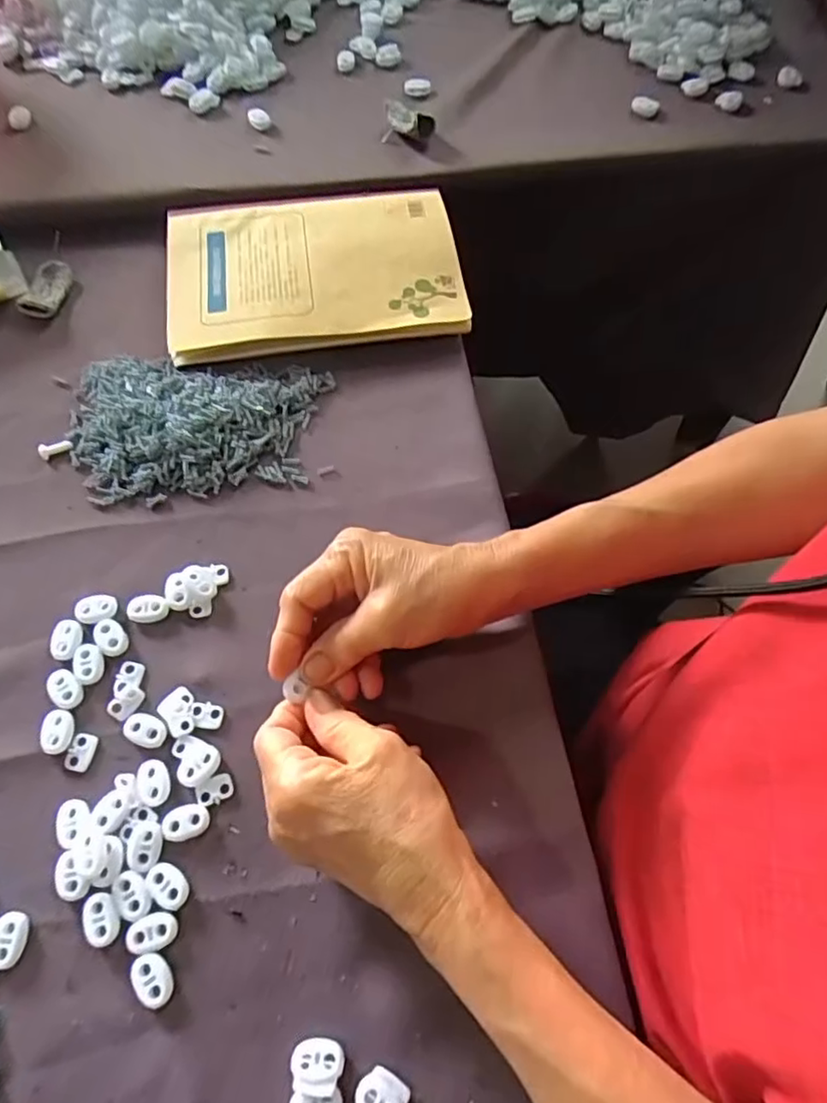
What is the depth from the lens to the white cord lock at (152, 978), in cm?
28.6
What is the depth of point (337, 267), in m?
0.449
